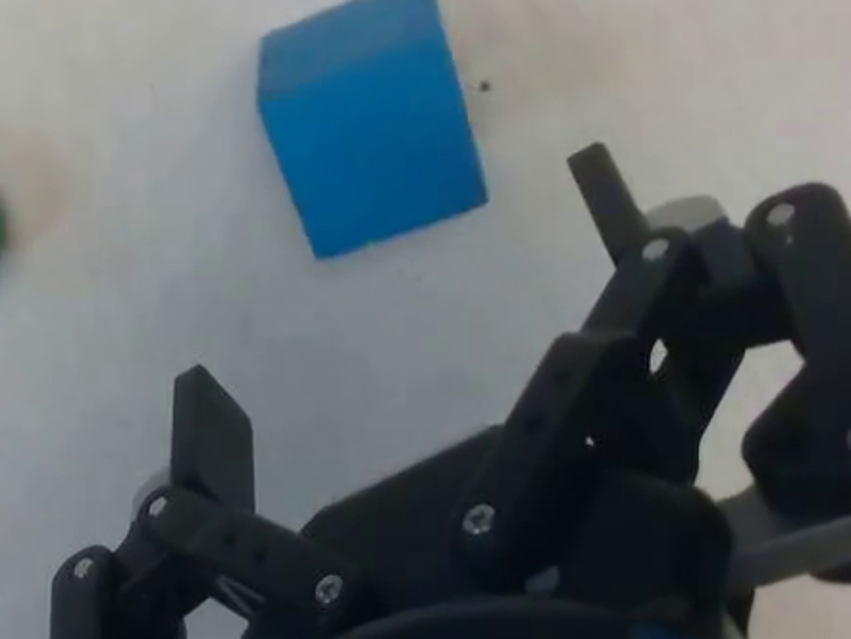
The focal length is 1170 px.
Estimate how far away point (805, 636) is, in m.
0.473
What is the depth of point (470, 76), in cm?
34.1
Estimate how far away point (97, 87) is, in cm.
34.7
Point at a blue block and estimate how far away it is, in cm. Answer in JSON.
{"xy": [361, 102], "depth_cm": 28.9}
